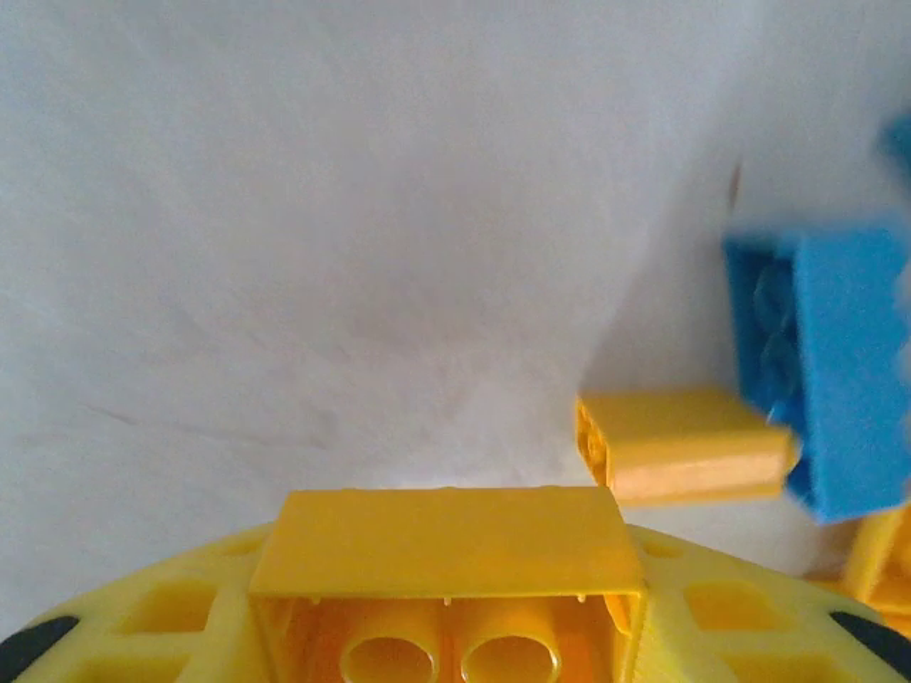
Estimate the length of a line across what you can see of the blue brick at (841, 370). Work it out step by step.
Physical span: about 3.6 cm
Edge pixels: (739, 379), (899, 365)
Apparent span = sqrt((899 - 739)^2 + (379 - 365)^2) = 161 px
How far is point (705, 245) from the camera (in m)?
0.139
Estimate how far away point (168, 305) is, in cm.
14.3
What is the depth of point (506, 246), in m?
0.139
